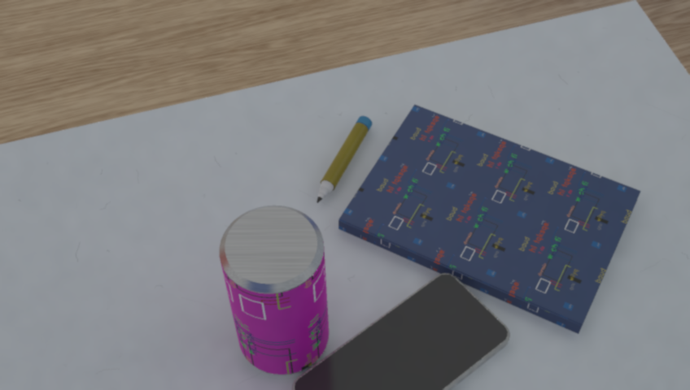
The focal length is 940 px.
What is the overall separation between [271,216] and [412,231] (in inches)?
6.26

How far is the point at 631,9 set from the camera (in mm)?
884

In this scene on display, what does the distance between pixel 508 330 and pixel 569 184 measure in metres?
0.141

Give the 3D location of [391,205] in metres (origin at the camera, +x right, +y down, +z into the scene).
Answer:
(0.037, 0.008, 0.737)

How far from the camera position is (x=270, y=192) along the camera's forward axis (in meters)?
0.762

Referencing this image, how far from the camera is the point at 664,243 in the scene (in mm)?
727

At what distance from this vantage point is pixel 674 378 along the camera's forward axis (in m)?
0.659

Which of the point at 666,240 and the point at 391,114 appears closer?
the point at 666,240

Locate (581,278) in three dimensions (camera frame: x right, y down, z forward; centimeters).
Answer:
(17.5, 6.2, 69.4)

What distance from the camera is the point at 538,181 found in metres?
0.748

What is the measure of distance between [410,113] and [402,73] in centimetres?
6.0

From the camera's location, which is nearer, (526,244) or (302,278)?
(302,278)

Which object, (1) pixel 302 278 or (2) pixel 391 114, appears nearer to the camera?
(1) pixel 302 278

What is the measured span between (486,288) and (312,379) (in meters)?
0.148

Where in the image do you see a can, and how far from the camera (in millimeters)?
(277, 288), 569 millimeters

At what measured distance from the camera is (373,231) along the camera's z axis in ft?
2.369

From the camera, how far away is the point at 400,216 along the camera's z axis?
2.395 feet

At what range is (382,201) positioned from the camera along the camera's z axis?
2.425 ft
